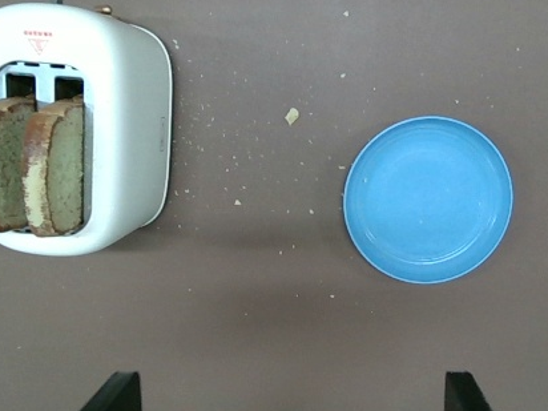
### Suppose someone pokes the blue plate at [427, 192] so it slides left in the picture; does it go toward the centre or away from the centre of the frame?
Toward the centre.

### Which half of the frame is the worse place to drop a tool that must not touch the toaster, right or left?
Left.

